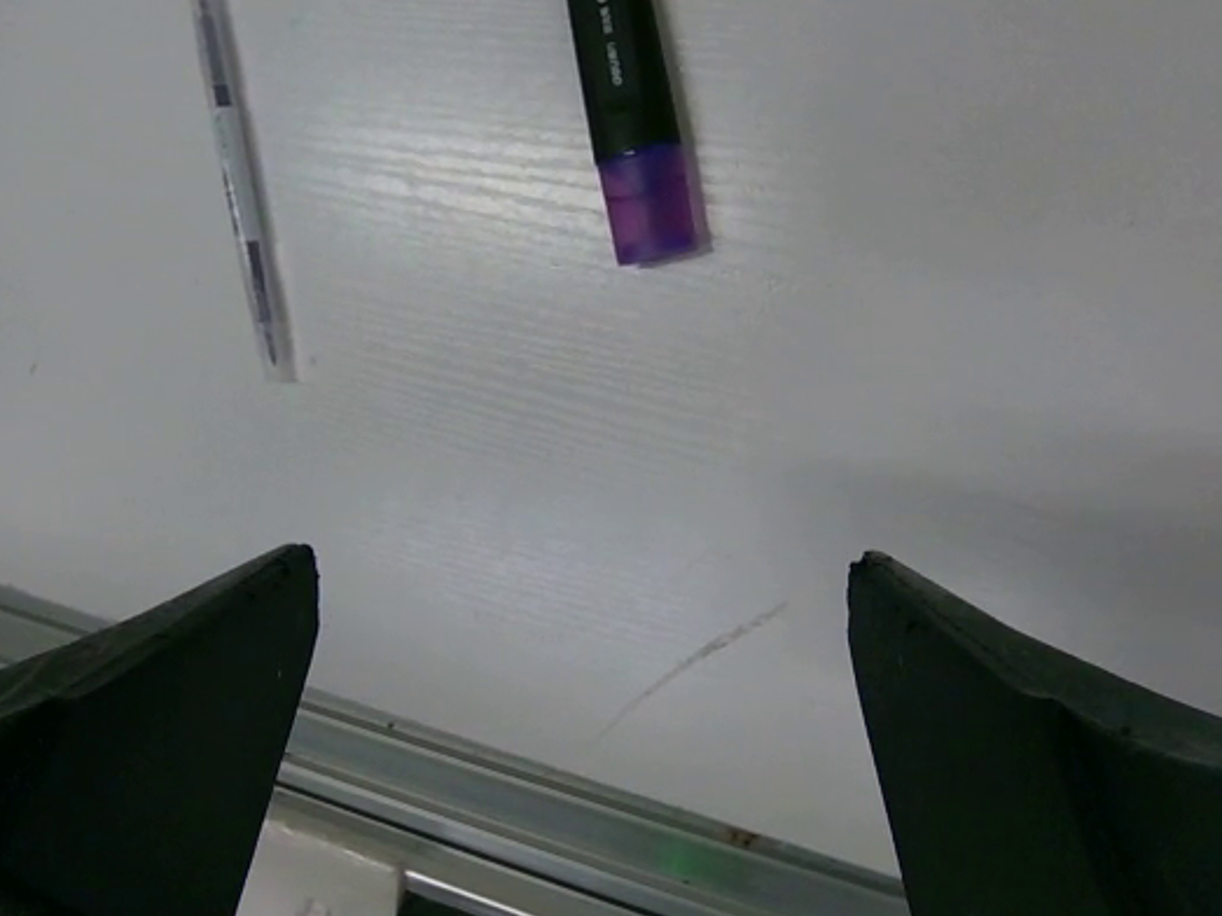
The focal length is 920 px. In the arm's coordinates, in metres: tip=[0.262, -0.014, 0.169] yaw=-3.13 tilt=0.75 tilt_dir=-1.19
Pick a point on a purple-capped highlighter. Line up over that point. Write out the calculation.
Purple-capped highlighter: at (629, 85)
Going straight down, the gripper lands at: (758, 427)
Offset right in the image ≈ -0.038 m
Offset up in the image ≈ 0.104 m
Image right, in the arm's axes = (cos(yaw), sin(yaw)) = (cos(-3.13), sin(-3.13)) = (-1.000, -0.012)
Image up, in the arm's axes = (-sin(yaw), cos(yaw)) = (0.012, -1.000)
Move = offset right * image right + offset up * image up = -0.038 * (-1.000, -0.012) + 0.104 * (0.012, -1.000) = (0.039, -0.104) m
Target = tip + move = (0.262, -0.014) + (0.039, -0.104) = (0.301, -0.118) m
Distance to move = sqrt(0.039^2 + (-0.104)^2) = 0.111 m
Already lined up (within 0.02 m)? 0.111 >= 0.02, so no
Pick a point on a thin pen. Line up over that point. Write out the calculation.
Thin pen: at (237, 167)
Going straight down, the gripper lands at: (758, 427)
Offset right in the image ≈ -0.193 m
Offset up in the image ≈ 0.088 m
Image right, in the arm's axes = (cos(yaw), sin(yaw)) = (cos(-3.13), sin(-3.13)) = (-1.000, -0.012)
Image up, in the arm's axes = (-sin(yaw), cos(yaw)) = (0.012, -1.000)
Move = offset right * image right + offset up * image up = -0.193 * (-1.000, -0.012) + 0.088 * (0.012, -1.000) = (0.194, -0.086) m
Target = tip + move = (0.262, -0.014) + (0.194, -0.086) = (0.456, -0.100) m
Distance to move = sqrt(0.194^2 + (-0.086)^2) = 0.212 m
Already lined up (within 0.02 m)? 0.212 >= 0.02, so no
